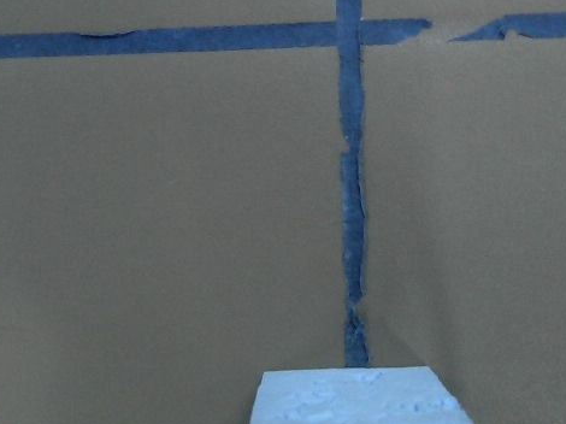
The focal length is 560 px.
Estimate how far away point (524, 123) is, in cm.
21.2
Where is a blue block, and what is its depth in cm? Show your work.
Position in the image: (326, 413)
Edges: (252, 413), (465, 413)
Size in the image = 465 - 252 = 213 px
True size: about 6.1 cm
Depth = focal length * true size / size in the image = 560 * 6.1 / 213 = 16.0 cm
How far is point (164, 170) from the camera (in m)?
0.219
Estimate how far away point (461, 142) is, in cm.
21.3
